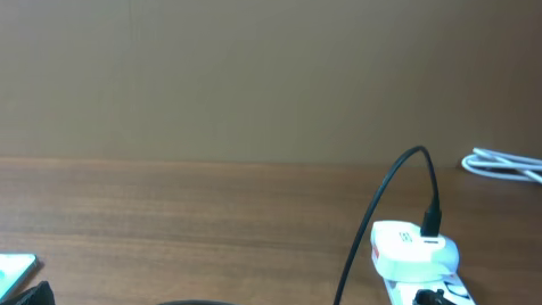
Along the camera's viewing axis, the surface at (2, 128) is 0.625 m out.
Of the surface at (314, 39) and the surface at (0, 260), the camera is closer to the surface at (0, 260).
The surface at (2, 128) and the surface at (211, 106) are 0.389 m apart.
Relative to the camera, the surface at (534, 46) sits at a depth of 0.579 m.
The distance between the lens and the surface at (337, 212) is 0.499 m.
Seen from the camera, the surface at (0, 124) lies at a depth of 0.622 m.
